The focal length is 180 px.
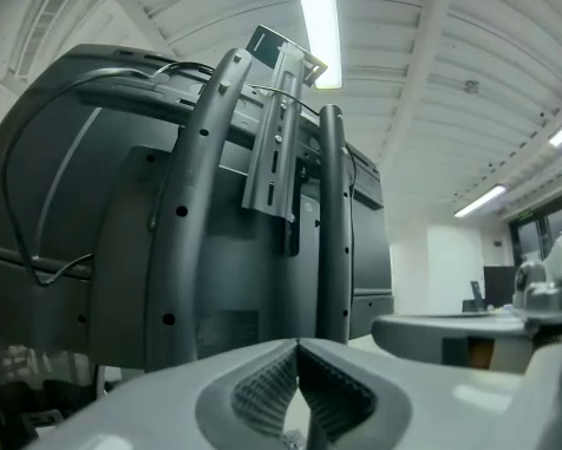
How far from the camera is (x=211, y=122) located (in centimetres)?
18.8

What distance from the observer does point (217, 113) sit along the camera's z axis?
0.19 m

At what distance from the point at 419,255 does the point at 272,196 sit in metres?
4.31

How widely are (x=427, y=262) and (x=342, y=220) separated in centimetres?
403.9

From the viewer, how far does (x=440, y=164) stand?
205.2cm

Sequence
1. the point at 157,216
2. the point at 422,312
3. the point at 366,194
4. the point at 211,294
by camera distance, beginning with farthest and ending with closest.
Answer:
the point at 422,312 → the point at 366,194 → the point at 211,294 → the point at 157,216

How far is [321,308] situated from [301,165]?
0.25m

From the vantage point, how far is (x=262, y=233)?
286mm

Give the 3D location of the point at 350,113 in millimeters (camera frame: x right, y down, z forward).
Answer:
(722, -1225, 1734)

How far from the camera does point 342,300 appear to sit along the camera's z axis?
0.22 m

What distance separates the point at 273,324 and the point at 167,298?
0.575 ft

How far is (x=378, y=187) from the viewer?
0.46m

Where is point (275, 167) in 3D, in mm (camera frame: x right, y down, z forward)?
(-9, -91, 277)

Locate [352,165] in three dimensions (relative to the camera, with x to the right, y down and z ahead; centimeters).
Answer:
(16.6, -14.3, 39.9)

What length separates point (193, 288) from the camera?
5.56 inches

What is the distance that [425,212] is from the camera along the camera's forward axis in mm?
3223

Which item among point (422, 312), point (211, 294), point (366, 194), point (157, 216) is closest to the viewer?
point (157, 216)

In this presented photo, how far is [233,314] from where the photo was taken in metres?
0.22

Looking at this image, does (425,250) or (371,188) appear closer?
(371,188)

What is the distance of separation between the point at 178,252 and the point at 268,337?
188 millimetres

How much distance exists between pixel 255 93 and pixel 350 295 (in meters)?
0.39

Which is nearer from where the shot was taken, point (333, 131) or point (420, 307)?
point (333, 131)

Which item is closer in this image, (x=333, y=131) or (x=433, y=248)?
(x=333, y=131)
